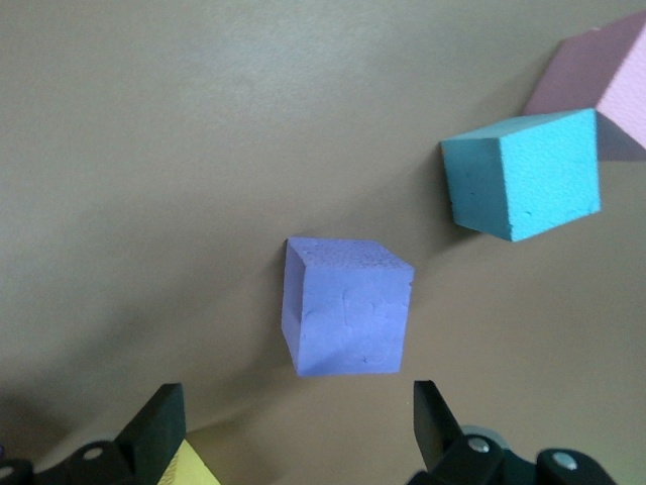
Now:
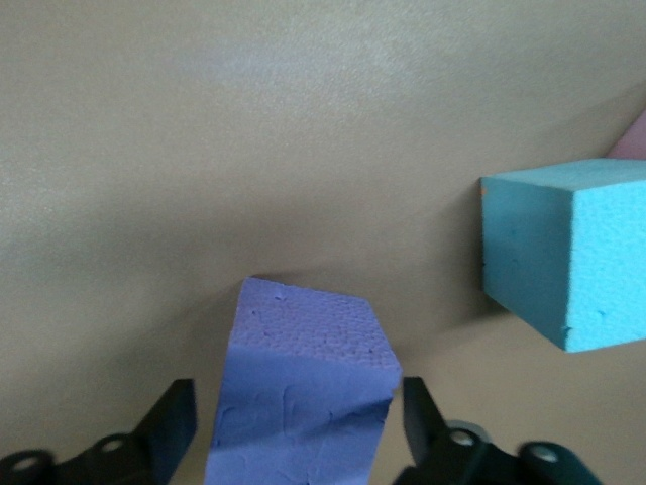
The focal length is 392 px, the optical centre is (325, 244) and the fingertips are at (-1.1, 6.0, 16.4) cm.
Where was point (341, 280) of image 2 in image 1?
[354, 230]
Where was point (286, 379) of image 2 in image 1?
[343, 284]
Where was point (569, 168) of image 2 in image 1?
[497, 126]
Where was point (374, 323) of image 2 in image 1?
[386, 251]
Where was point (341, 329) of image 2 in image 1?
[367, 255]
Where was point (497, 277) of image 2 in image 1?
[461, 208]
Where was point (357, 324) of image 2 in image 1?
[376, 252]
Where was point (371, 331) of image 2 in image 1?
[387, 255]
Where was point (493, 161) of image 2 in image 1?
[446, 129]
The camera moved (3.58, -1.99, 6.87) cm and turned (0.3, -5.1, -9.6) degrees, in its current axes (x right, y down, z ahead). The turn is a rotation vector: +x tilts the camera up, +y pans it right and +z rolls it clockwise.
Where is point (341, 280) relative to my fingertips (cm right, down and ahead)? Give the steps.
Match in image 1: (354, 230)
Lens distortion: small
With the camera's turn undone = (354, 230) rotated by (-0.3, 5.1, 9.6) degrees = (391, 240)
Parallax in x = 391 - 341 = 50 px
Pixels from centre = 391 - 325 = 66 px
Depth = (focal length × move right - pixels from centre × move ahead) / parallax = (392 × 3.58 - 66 × 6.87) / 50 = (1403.36 - 453.42) / 50 = 949.94 / 50 = 19.0 cm
Right of the camera = (x - centre x) × depth / focal length = (341 - 325) × 19.0 / 392 = 0.8 cm
Down from the camera = (y - centre y) × depth / focal length = (280 - 244) × 19.0 / 392 = 1.7 cm
From the fingertips = (right, down, depth) - fingertips = (0.8, 1.7, 19.0) - (-1.1, 6.0, 16.4) = (1.9, -4.3, 2.6) cm
Between the fingers? no
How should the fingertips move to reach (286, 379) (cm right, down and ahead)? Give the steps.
Match in image 1: (343, 284)
Lens distortion: small
With the camera's turn undone = (343, 284) rotated by (-0.3, 5.1, 9.6) degrees = (371, 292)
Parallax in y = 292 - 379 = -87 px
Pixels from centre = 292 - 244 = 48 px
Depth = (focal length × move down - pixels from centre × move ahead) / parallax = (392 × (-1.99) - 48 × 6.87) / (-87) = (-780.08 - 329.76) / (-87) = -1109.84 / (-87) = 12.8 cm
Right of the camera = (x - centre x) × depth / focal length = (286 - 325) × 12.8 / 392 = -1.3 cm
Down from the camera = (y - centre y) × depth / focal length = (379 - 244) × 12.8 / 392 = 4.4 cm
From the fingertips = (right, down, depth) - fingertips = (-1.3, 4.4, 12.8) - (-1.1, 6.0, 16.4) = (-0.2, -1.6, -3.6) cm
Between the fingers? no
